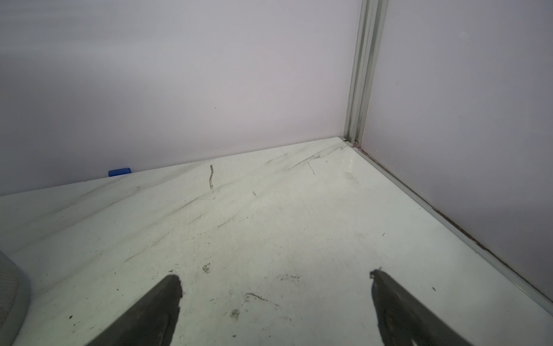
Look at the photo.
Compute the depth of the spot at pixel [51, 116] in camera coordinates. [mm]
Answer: 319 mm.
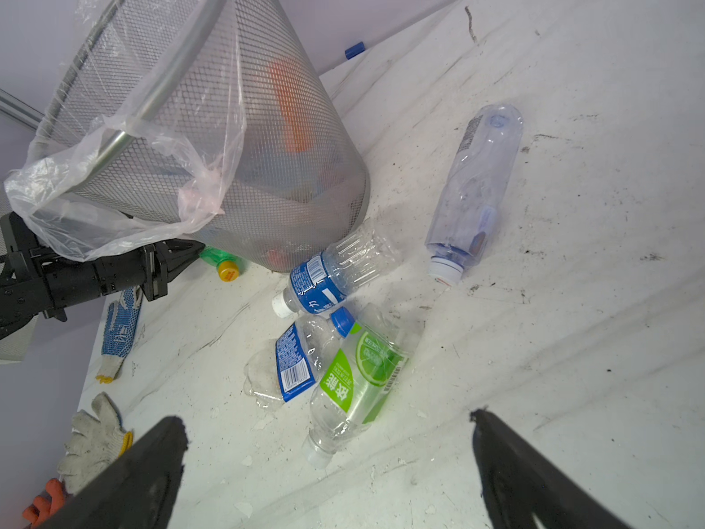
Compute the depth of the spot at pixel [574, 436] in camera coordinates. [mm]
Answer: 267 mm.
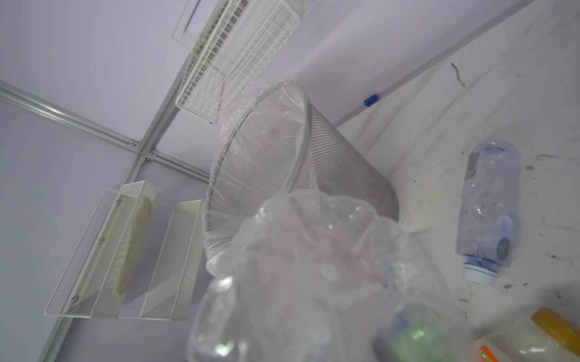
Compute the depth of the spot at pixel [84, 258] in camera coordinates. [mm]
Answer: 628 mm.
